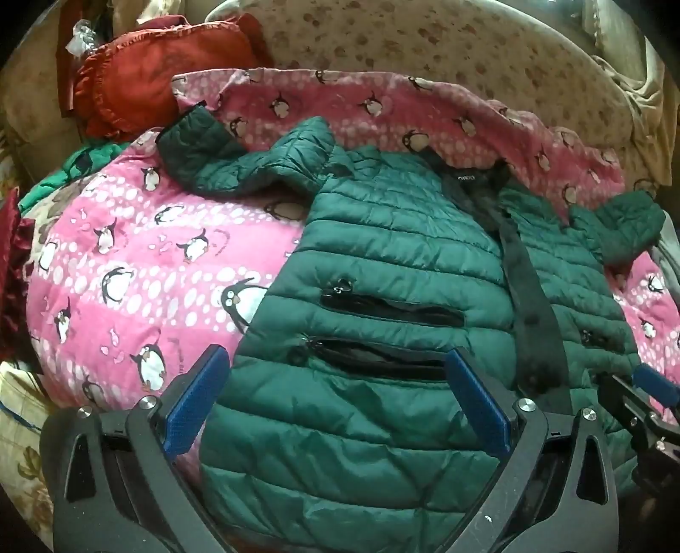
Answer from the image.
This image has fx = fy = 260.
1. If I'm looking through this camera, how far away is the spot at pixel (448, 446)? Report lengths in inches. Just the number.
5
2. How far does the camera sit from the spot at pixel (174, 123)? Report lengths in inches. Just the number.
13
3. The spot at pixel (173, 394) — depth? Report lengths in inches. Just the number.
3
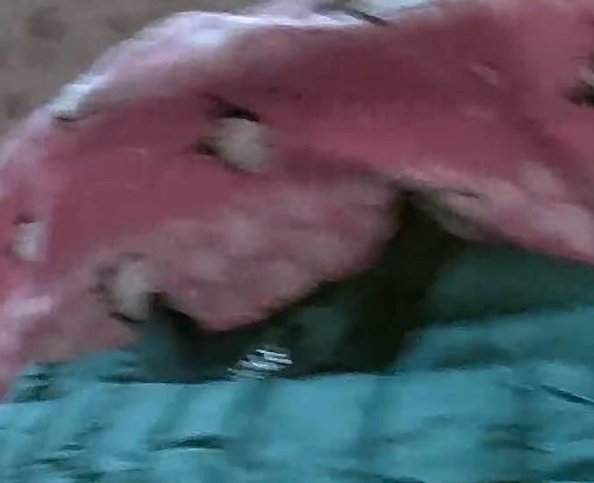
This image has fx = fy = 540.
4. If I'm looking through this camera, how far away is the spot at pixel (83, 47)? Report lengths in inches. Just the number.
14
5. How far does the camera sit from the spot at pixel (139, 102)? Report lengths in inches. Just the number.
11
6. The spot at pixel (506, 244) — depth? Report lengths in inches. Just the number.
9
